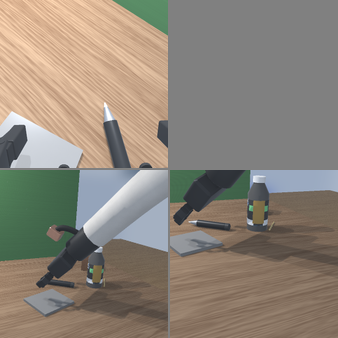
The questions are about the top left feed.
When the point at (38, 6) and the marker at (115, 141) are compared by camera distance, the farther is the point at (38, 6).
The camera is separated from the point at (7, 105) by 16.0 centimeters.
The point at (114, 68) has a depth from the camera of 24.1 centimeters.
Relative to the camera, the point at (37, 120) sits at a depth of 16.1 centimeters.
The picture puts the point at (34, 152) at a depth of 13.7 centimeters.
The vector from the point at (7, 105) to the point at (142, 120) has a length of 18.3 centimeters.
